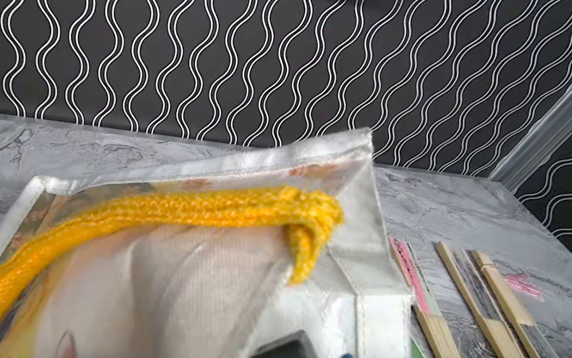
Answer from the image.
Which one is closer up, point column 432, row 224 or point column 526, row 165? point column 432, row 224
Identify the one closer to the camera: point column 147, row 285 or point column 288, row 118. point column 147, row 285
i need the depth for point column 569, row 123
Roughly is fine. 32 inches
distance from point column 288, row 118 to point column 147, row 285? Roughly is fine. 21 inches
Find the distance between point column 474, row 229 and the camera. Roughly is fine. 27 inches
